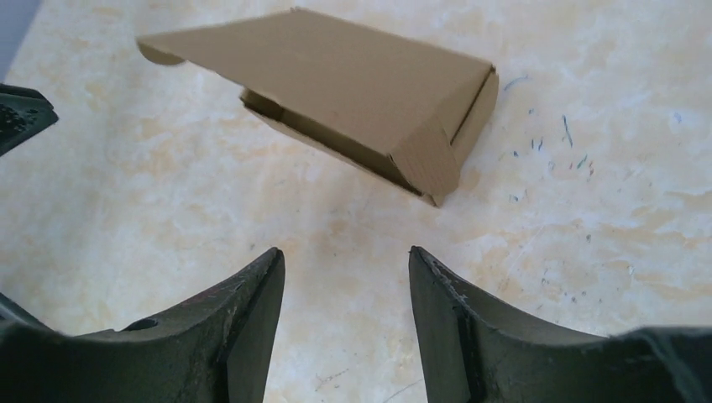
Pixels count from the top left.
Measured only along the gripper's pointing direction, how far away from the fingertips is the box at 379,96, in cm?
The box at 379,96 is 8.0 centimeters ahead.
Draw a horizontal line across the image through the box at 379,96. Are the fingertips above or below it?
In the image, the fingertips are below the box at 379,96.
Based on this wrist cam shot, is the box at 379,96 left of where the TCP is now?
No.
